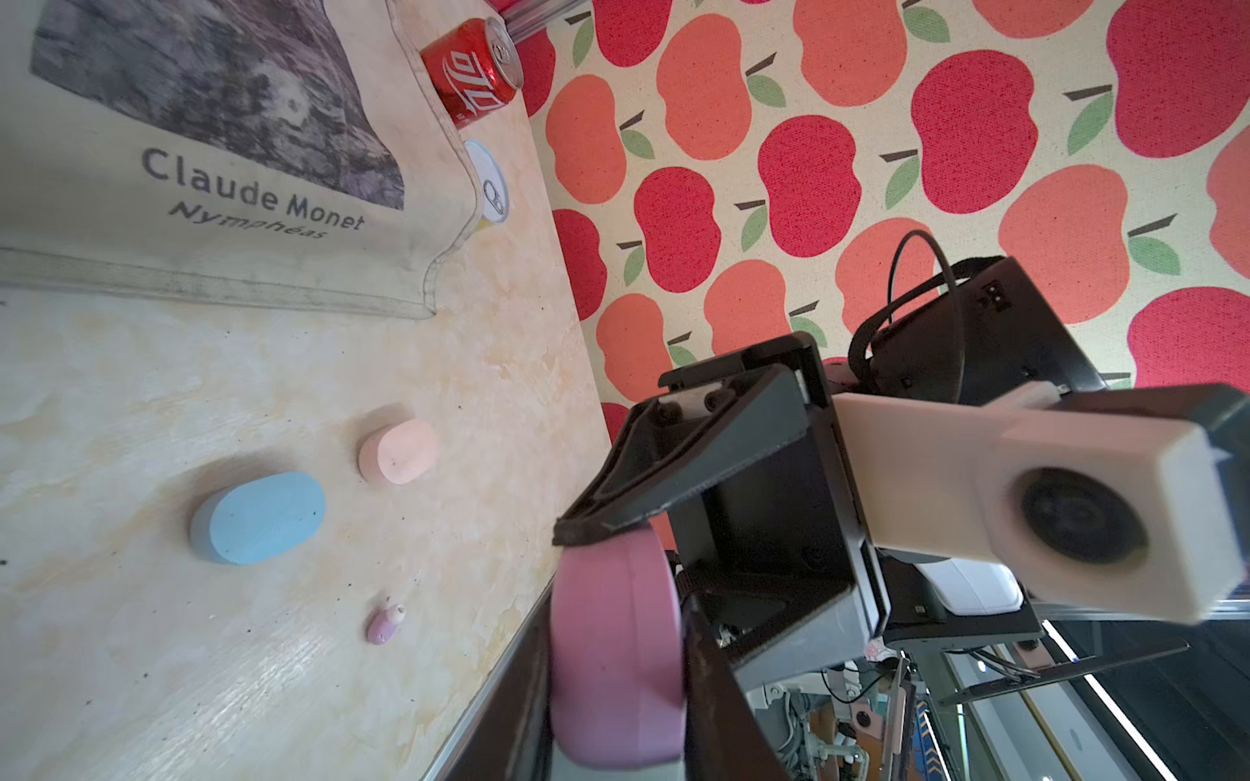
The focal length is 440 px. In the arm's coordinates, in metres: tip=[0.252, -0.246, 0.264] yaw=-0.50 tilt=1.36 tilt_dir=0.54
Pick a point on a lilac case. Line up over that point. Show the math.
Lilac case: pixel (611, 647)
Spot straight below the gripper: (56, 645)
Error right in the picture: about -0.014 m, after correcting for the viewing angle (in raw pixels, the point is right of the landing spot)
Error up in the picture: about -0.003 m
Picture right, in the arm's axes = (cos(yaw), sin(yaw)) = (cos(-0.50), sin(-0.50)) = (0.878, -0.479)
Picture up, in the arm's axes = (-sin(yaw), cos(yaw)) = (0.479, 0.878)
Move = error right * picture right + error up * picture up = -0.014 * (0.878, -0.479) + (-0.003) * (0.479, 0.878) = (-0.014, 0.004) m
Target = tip + move = (0.252, -0.246) + (-0.014, 0.004) = (0.238, -0.242) m
Distance to move = sqrt((-0.014)^2 + 0.004^2) = 0.015 m
Lined up before the move (within 0.02 m)? 0.015 < 0.02, so yes
